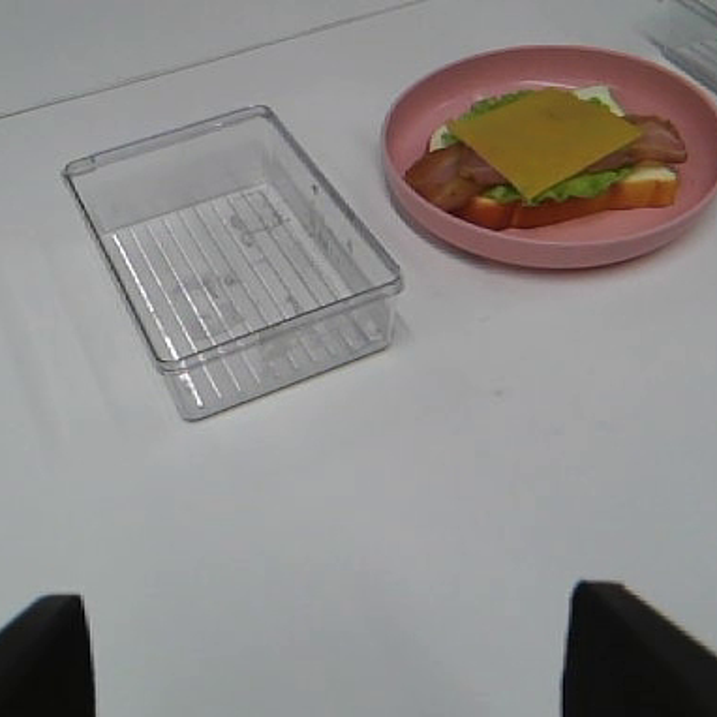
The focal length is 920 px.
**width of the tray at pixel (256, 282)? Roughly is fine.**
About 14 centimetres.

